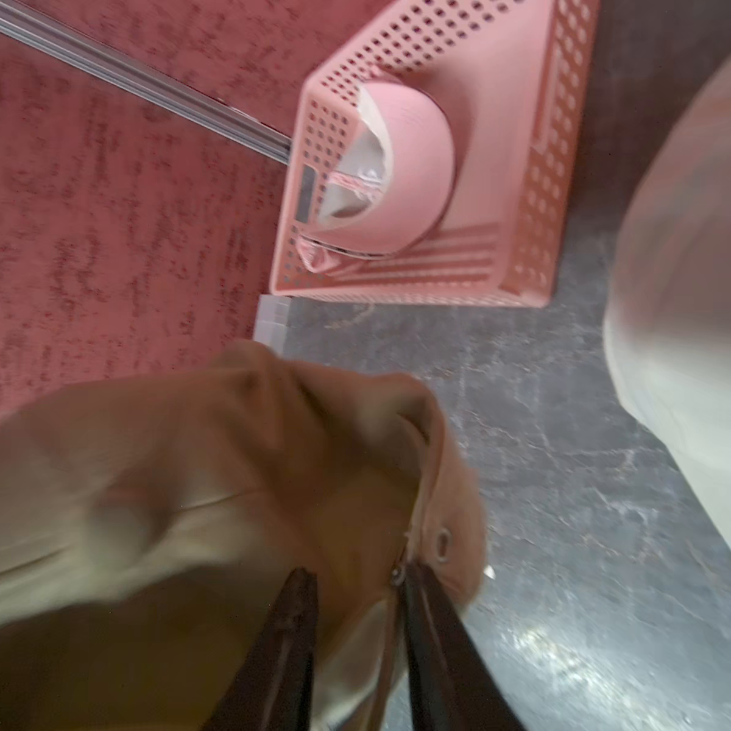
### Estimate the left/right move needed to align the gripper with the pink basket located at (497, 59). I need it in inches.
5.0 inches to the right

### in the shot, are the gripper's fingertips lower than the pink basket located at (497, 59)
yes

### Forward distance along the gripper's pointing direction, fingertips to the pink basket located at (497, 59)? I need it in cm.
38.0 centimeters

